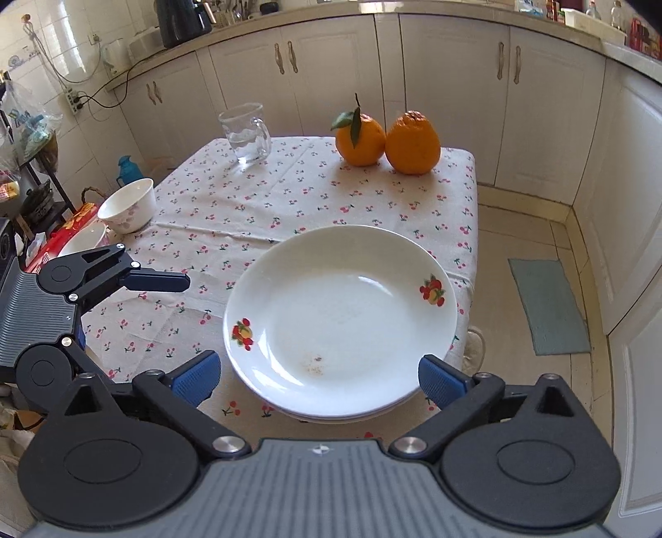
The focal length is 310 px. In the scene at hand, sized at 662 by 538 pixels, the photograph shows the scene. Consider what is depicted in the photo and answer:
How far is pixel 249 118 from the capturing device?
0.450 meters

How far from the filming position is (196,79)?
117.0 centimetres

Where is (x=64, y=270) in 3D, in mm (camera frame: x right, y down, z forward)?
(-201, -11, 178)

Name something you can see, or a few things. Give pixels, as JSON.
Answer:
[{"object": "glass mug", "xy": [246, 132]}]

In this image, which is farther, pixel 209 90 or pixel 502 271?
pixel 209 90

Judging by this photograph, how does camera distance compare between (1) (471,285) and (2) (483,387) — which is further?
(1) (471,285)

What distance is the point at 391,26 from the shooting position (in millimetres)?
766

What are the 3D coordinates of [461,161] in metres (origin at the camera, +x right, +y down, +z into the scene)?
(0.225, -0.198, 0.432)

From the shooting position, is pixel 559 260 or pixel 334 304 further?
pixel 559 260

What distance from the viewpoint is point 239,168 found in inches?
20.39

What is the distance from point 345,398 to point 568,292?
3.481 feet

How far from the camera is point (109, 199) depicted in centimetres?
43.9

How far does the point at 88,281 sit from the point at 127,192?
0.349 meters

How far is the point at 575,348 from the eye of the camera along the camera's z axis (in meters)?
0.708

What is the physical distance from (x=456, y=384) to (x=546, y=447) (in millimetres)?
49

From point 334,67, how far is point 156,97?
1.054 metres

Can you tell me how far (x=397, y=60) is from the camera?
2.842 feet

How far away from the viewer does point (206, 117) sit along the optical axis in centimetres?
134.8
